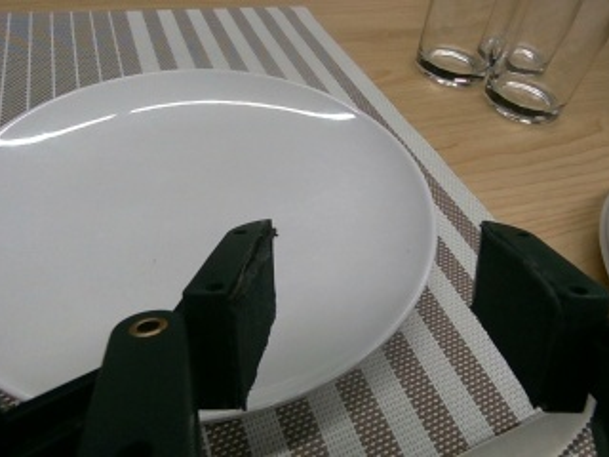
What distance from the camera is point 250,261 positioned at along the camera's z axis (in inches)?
3.26

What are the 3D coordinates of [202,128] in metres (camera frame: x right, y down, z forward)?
(-0.056, -0.055, 0.233)

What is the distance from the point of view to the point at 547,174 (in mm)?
243

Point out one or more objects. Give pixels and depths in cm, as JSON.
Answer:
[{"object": "plate", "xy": [122, 208], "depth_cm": 18.9}]

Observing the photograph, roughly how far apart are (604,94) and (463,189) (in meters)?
0.209

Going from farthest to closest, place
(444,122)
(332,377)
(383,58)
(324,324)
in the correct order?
(383,58), (444,122), (324,324), (332,377)

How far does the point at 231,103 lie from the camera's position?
24.5 cm

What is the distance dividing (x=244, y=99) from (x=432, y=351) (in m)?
0.174

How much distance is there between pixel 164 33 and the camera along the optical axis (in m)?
0.317

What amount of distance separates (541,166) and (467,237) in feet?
0.301

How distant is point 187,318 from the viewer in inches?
2.79

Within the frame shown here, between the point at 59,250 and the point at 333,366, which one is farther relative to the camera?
the point at 59,250

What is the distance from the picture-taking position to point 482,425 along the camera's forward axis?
141 mm

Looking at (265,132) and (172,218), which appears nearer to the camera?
(172,218)

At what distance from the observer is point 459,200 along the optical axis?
0.220 m

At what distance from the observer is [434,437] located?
0.138 metres

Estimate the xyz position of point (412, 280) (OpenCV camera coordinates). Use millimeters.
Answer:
(42, 21, 160)

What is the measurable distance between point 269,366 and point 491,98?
0.829 ft
